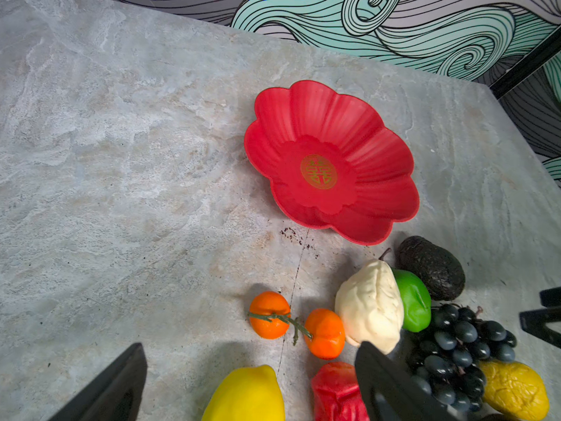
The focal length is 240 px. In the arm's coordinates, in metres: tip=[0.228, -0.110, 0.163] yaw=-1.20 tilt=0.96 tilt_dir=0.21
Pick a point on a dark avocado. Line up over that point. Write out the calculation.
Dark avocado: at (425, 259)
Going straight down, the gripper lands at: (212, 350)
Offset right in the image ~ 0.247 m
Offset up in the image ~ 0.088 m
Image right, in the arm's axes = (cos(yaw), sin(yaw)) = (cos(-1.20), sin(-1.20)) = (0.362, -0.932)
Image up, in the arm's axes = (-sin(yaw), cos(yaw)) = (0.932, 0.362)
Move = offset right * image right + offset up * image up = 0.247 * (0.362, -0.932) + 0.088 * (0.932, 0.362) = (0.171, -0.198) m
Target = tip + move = (0.228, -0.110) + (0.171, -0.198) = (0.399, -0.308) m
Length of the move = sqrt(0.171**2 + (-0.198)**2) = 0.262 m
Lined up to begin with (within 0.02 m)? 0.262 >= 0.02, so no
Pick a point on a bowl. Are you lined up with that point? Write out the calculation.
Bowl: at (336, 164)
Going straight down, the gripper lands at: (212, 350)
Offset right in the image ~ 0.180 m
Offset up in the image ~ 0.242 m
Image right, in the arm's axes = (cos(yaw), sin(yaw)) = (cos(-1.20), sin(-1.20)) = (0.362, -0.932)
Image up, in the arm's axes = (-sin(yaw), cos(yaw)) = (0.932, 0.362)
Move = offset right * image right + offset up * image up = 0.180 * (0.362, -0.932) + 0.242 * (0.932, 0.362) = (0.291, -0.080) m
Target = tip + move = (0.228, -0.110) + (0.291, -0.080) = (0.519, -0.190) m
Length of the move = sqrt(0.291**2 + (-0.080)**2) = 0.302 m
Lined up (within 0.02 m)? 0.302 >= 0.02, so no
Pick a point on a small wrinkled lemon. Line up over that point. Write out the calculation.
Small wrinkled lemon: at (516, 395)
Going straight down, the gripper lands at: (212, 350)
Offset right in the image ~ 0.308 m
Offset up in the image ~ -0.043 m
Image right, in the arm's axes = (cos(yaw), sin(yaw)) = (cos(-1.20), sin(-1.20)) = (0.362, -0.932)
Image up, in the arm's axes = (-sin(yaw), cos(yaw)) = (0.932, 0.362)
Move = offset right * image right + offset up * image up = 0.308 * (0.362, -0.932) + (-0.043) * (0.932, 0.362) = (0.071, -0.303) m
Target = tip + move = (0.228, -0.110) + (0.071, -0.303) = (0.299, -0.413) m
Length of the move = sqrt(0.071**2 + (-0.303)**2) = 0.311 m
Lined up to begin with (within 0.02 m)? 0.311 >= 0.02, so no
